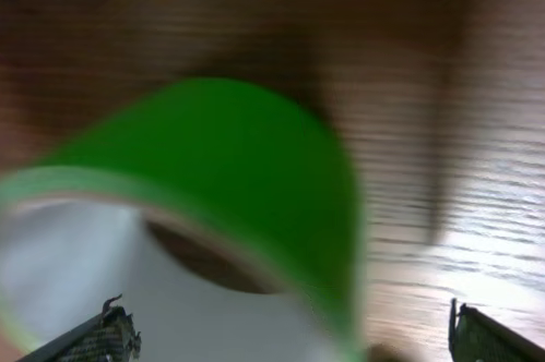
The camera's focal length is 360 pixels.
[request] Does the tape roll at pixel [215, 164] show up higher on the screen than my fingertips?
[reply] Yes.
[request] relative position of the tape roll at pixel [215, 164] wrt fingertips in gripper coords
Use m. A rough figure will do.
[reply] 0.01 m to the left, 0.05 m up, 0.01 m back.
